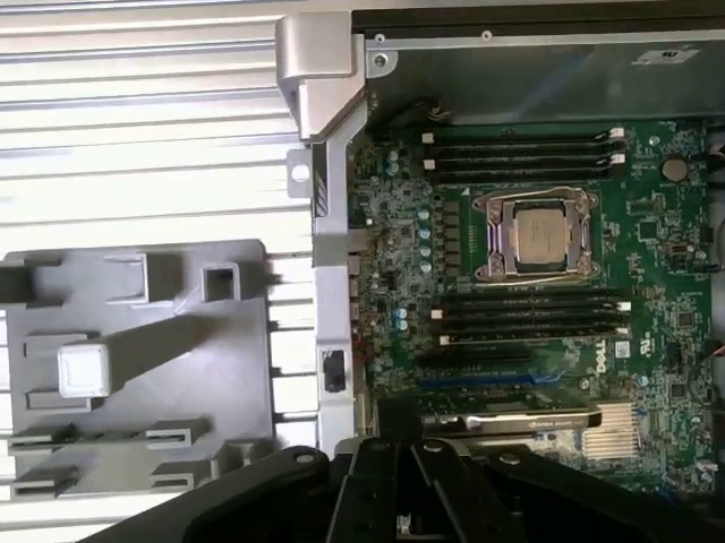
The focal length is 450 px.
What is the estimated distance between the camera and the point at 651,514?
0.264ft

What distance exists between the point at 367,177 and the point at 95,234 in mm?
237

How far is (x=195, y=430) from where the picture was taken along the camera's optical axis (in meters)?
0.36

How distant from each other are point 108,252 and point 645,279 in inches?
17.42

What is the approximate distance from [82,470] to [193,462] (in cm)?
9.5

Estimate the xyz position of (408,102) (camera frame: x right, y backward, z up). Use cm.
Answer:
(3.2, -30.4, 11.9)

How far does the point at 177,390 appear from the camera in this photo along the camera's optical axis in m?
0.37

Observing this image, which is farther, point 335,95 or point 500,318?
point 500,318

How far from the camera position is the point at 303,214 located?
1.242 feet

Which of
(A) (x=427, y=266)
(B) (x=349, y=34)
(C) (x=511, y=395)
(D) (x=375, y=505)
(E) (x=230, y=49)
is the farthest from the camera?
(E) (x=230, y=49)

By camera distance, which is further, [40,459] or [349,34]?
[40,459]

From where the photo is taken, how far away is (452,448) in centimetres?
10.8

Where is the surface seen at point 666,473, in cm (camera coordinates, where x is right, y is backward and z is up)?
(25.0, -36.1, -16.1)

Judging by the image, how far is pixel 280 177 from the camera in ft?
1.24

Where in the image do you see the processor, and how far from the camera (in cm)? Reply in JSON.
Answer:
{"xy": [538, 234], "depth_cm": 35.2}

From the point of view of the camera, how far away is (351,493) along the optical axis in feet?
0.28

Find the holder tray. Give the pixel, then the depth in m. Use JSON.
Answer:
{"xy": [205, 362], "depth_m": 0.373}

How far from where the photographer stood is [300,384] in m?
0.38

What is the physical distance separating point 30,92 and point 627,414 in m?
0.57

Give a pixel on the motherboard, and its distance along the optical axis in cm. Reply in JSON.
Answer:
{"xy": [668, 284], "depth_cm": 35.8}
